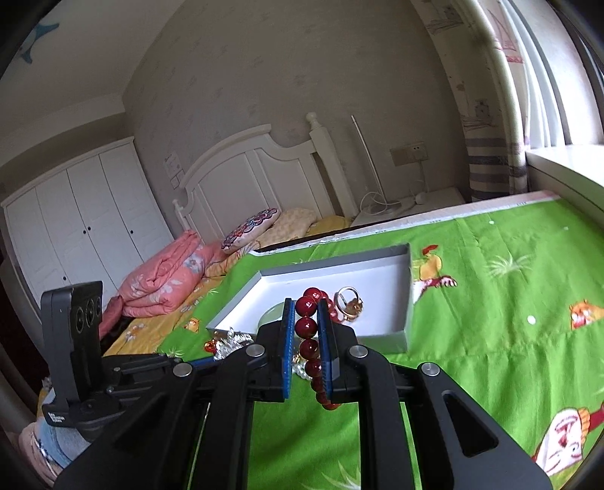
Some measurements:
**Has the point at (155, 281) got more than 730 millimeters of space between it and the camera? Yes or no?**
yes

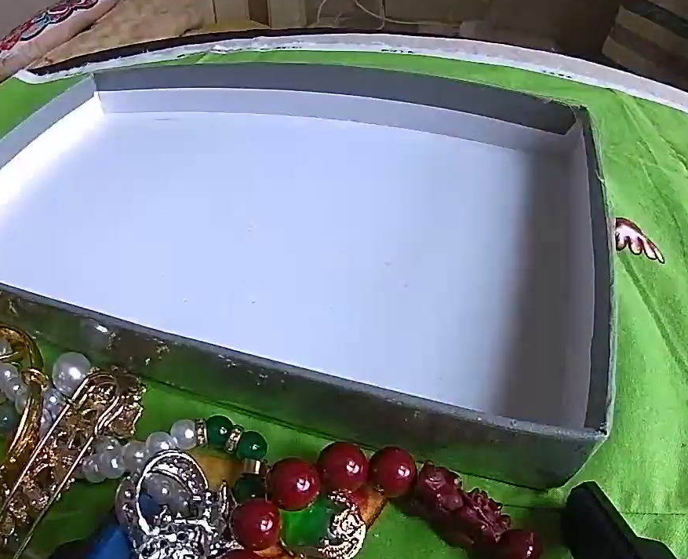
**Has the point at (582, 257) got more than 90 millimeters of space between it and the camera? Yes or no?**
yes

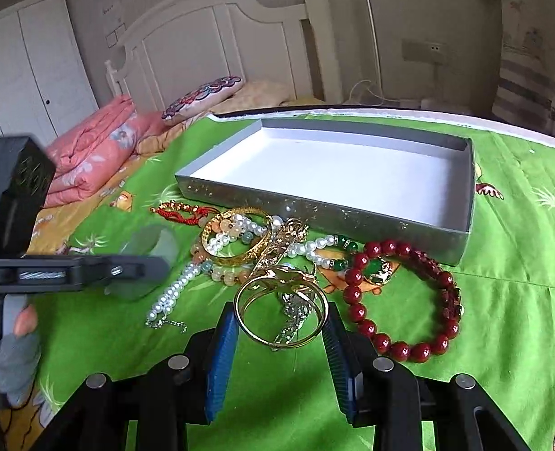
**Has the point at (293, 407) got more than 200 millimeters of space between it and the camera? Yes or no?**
no

